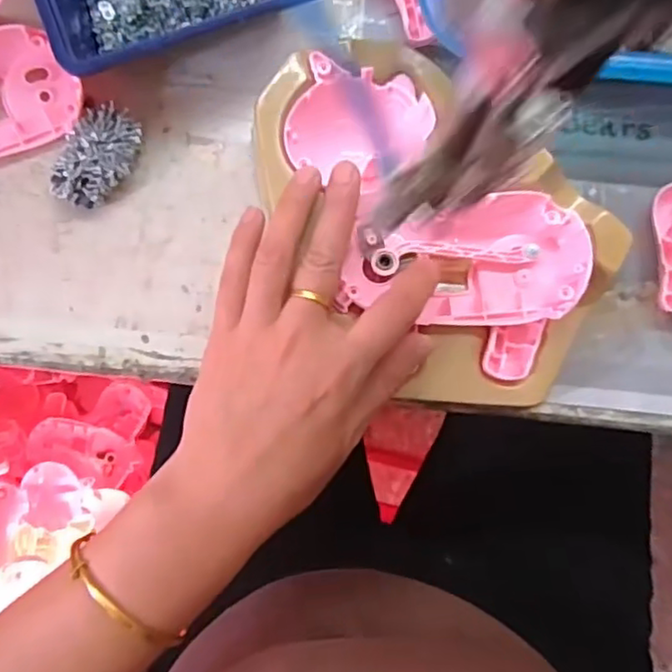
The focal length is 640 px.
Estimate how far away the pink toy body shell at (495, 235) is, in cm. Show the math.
Edge pixels: (346, 259), (594, 258)
Real span ≈ 11.9 cm
Span in pixels = √((594 − 346)² + (259 − 258)²) = 248 px
Distance = focal length × real span ÷ span in pixels = 640 × 11.9 ÷ 248 = 30.7 cm
